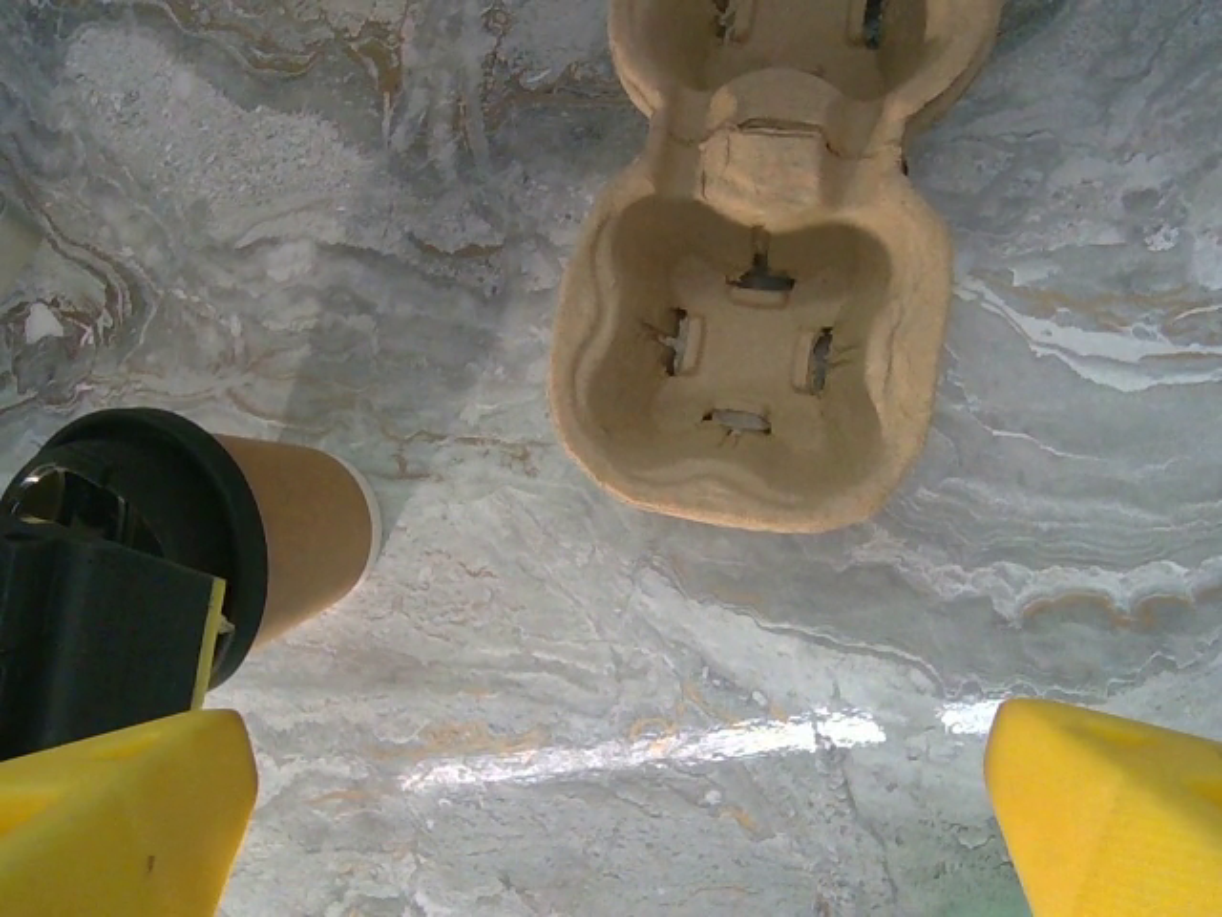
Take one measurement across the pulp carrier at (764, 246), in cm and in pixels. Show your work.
True size ≈ 9.9 cm
Edge pixels: (588, 216), (950, 278)
Size in pixels = √((950 − 588)² + (278 − 216)²) = 367 px
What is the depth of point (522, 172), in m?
0.280
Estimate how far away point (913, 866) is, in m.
0.255
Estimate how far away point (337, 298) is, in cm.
30.1
